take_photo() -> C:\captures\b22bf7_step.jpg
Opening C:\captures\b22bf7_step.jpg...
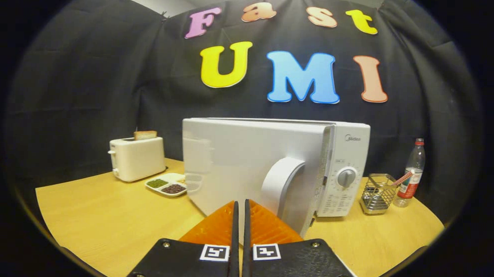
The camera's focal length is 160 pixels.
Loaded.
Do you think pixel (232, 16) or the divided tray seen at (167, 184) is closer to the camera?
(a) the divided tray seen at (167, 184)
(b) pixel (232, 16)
a
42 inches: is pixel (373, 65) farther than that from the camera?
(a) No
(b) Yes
a
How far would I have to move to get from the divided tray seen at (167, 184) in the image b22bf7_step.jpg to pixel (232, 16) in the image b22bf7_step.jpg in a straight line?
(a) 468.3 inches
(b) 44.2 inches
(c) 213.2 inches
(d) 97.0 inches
b
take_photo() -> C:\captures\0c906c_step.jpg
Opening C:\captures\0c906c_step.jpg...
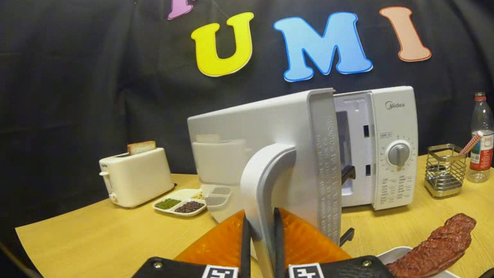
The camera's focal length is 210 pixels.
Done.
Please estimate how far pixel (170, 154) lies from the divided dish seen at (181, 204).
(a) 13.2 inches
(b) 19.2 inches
b
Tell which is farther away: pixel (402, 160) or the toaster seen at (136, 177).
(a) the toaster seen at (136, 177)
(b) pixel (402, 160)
a
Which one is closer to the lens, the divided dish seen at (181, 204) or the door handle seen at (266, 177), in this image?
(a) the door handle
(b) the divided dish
a
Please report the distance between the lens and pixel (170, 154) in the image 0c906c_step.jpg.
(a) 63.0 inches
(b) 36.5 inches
b
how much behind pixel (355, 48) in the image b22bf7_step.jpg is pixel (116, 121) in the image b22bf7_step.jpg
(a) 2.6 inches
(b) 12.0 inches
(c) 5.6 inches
c
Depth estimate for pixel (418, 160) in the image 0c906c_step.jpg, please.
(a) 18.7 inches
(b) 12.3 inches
a
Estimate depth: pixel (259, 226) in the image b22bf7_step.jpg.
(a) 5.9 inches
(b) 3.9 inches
b
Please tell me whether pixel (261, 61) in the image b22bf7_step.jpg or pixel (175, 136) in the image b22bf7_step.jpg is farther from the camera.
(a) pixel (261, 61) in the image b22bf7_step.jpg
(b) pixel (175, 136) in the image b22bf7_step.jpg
b
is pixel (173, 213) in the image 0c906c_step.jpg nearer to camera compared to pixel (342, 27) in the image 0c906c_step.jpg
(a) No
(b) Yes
b
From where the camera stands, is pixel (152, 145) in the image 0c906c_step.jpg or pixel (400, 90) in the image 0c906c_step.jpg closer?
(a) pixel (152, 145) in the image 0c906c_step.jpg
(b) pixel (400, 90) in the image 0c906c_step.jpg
b
